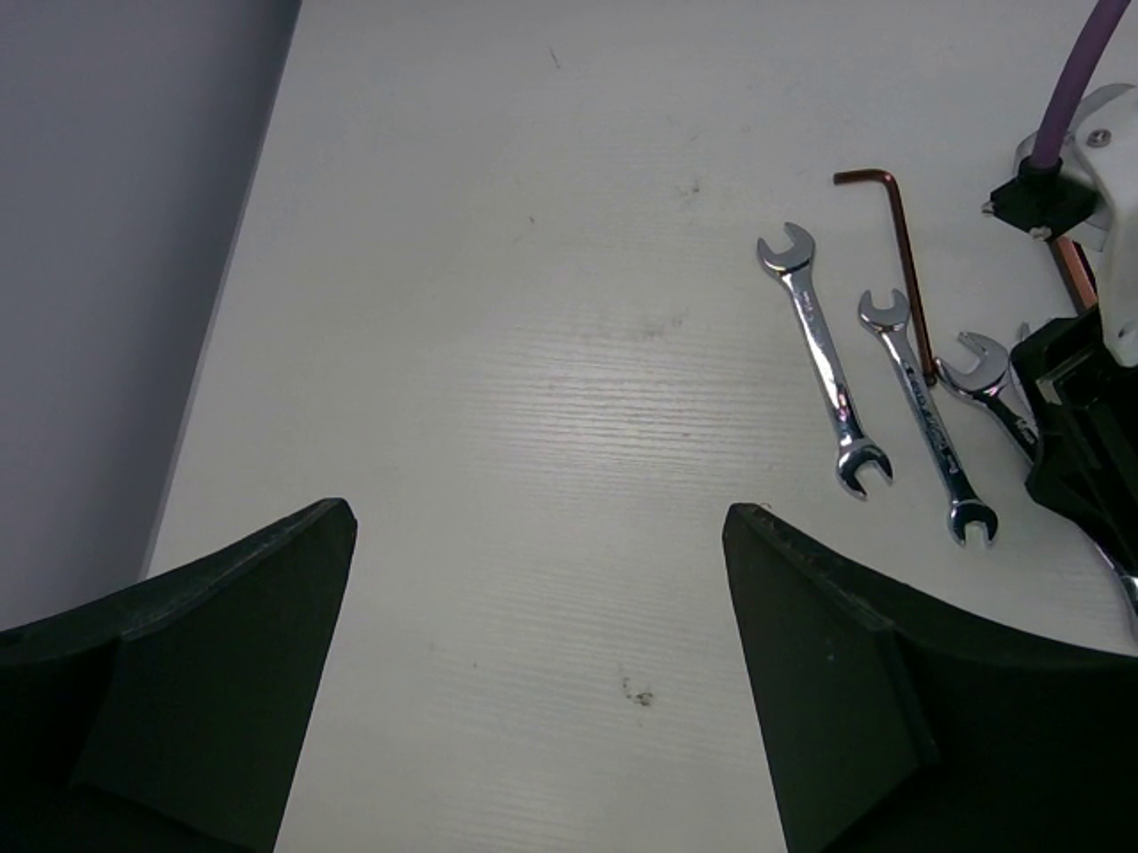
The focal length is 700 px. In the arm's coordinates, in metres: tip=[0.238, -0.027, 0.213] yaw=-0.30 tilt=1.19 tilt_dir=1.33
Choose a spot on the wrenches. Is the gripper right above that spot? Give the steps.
Wrenches: pixel (822, 356)
Spot straight below the gripper: (617, 595)
Error right in the picture ≈ 0.106 m
Error up in the picture ≈ 0.117 m
Picture right, in the arm's axes = (cos(yaw), sin(yaw)) = (cos(-0.30), sin(-0.30)) = (0.955, -0.296)
Picture up, in the arm's axes = (-sin(yaw), cos(yaw)) = (0.296, 0.955)
Move = error right · picture right + error up · picture up = 0.106 · (0.955, -0.296) + 0.117 · (0.296, 0.955) = (0.136, 0.080) m
Target = tip + move = (0.238, -0.027) + (0.136, 0.080) = (0.374, 0.053) m
Length of the move = √(0.136² + 0.080²) = 0.158 m
Lined up (within 0.02 m)? 0.158 ≥ 0.02, so no
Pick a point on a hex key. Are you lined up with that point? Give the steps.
Hex key: pixel (907, 249)
Spot straight below the gripper: (617, 595)
Error right in the picture ≈ 0.155 m
Error up in the picture ≈ 0.172 m
Picture right, in the arm's axes = (cos(yaw), sin(yaw)) = (cos(-0.30), sin(-0.30)) = (0.955, -0.296)
Picture up, in the arm's axes = (-sin(yaw), cos(yaw)) = (0.296, 0.955)
Move = error right · picture right + error up · picture up = 0.155 · (0.955, -0.296) + 0.172 · (0.296, 0.955) = (0.199, 0.118) m
Target = tip + move = (0.238, -0.027) + (0.199, 0.118) = (0.437, 0.091) m
Length of the move = √(0.199² + 0.118²) = 0.231 m
Lined up (within 0.02 m)? 0.231 ≥ 0.02, so no
